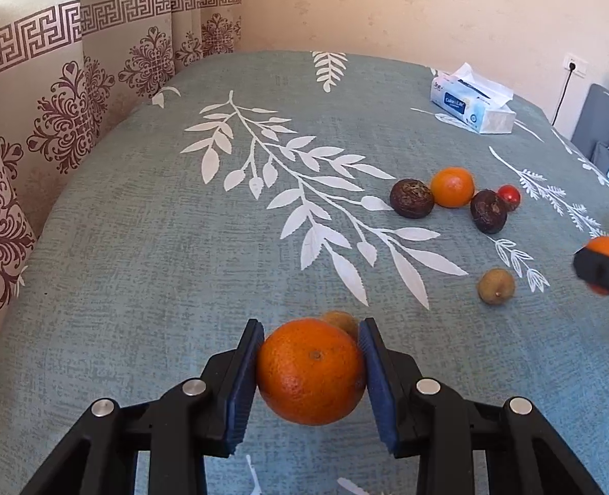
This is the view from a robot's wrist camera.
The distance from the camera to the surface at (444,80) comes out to 430 millimetres.
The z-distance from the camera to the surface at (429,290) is 204 millimetres.
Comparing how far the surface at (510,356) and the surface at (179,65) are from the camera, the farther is the surface at (179,65).
